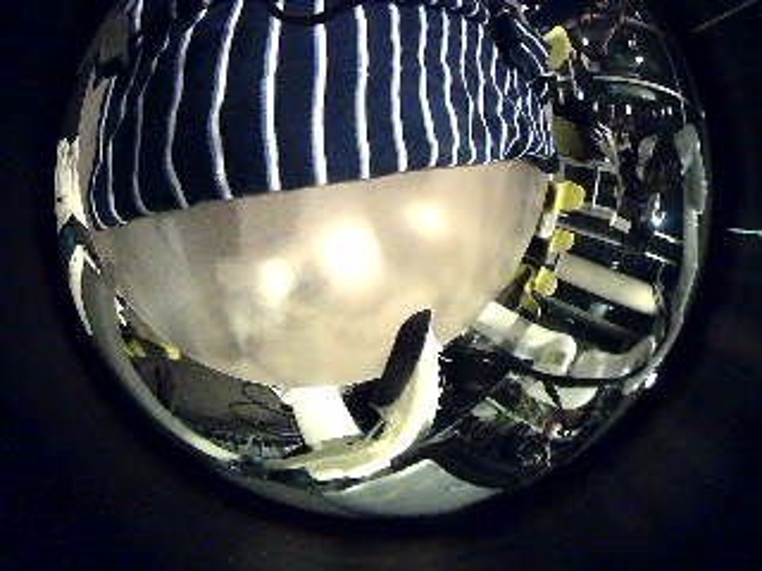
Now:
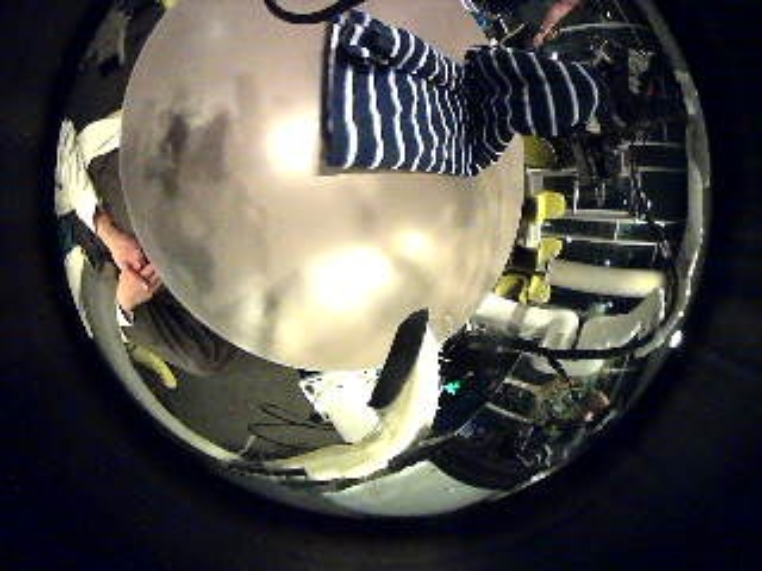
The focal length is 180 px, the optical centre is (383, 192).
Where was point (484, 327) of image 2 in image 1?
[483, 335]
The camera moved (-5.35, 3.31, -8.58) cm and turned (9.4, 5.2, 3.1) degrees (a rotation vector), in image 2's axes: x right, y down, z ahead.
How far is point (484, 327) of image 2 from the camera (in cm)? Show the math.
Same point in image 1: (483, 335)
Lens distortion: too large to triangulate
Depth ≈ 42.4 cm
